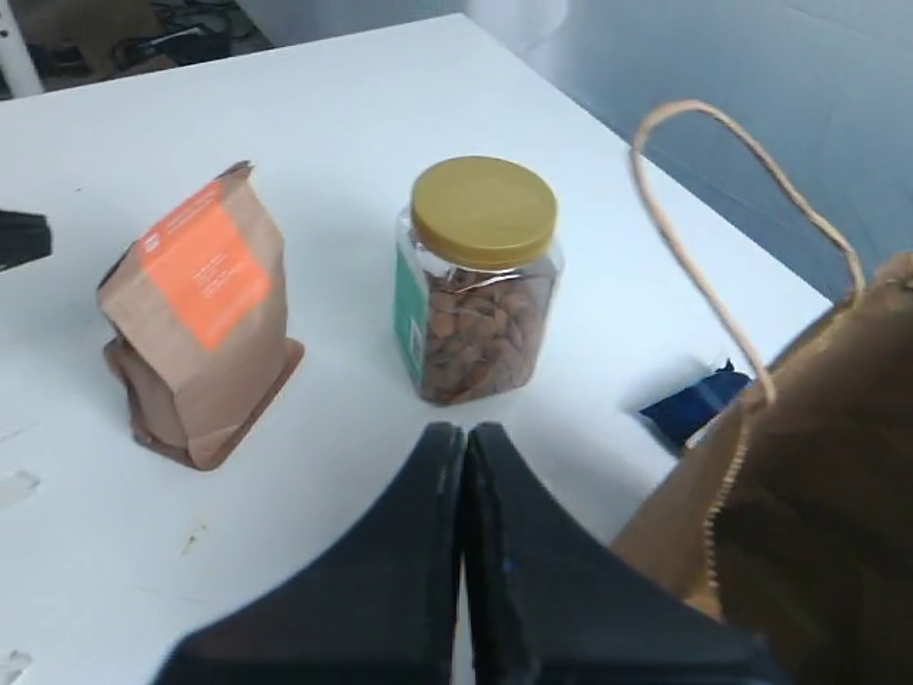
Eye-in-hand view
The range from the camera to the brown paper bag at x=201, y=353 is 42.1 cm.
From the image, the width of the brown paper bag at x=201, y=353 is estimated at 11.8 cm.
